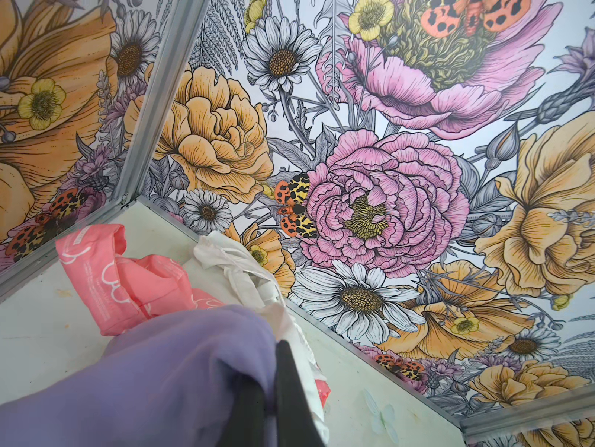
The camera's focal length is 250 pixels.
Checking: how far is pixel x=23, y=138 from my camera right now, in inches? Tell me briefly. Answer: From the lens, pixel x=23, y=138 is about 10.6 inches away.
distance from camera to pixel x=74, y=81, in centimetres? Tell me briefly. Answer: The estimated depth of pixel x=74, y=81 from the camera is 29.0 centimetres.
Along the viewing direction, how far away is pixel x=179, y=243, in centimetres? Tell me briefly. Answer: The range from the camera to pixel x=179, y=243 is 57.8 centimetres.
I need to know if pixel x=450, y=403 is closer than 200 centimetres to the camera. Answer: Yes.
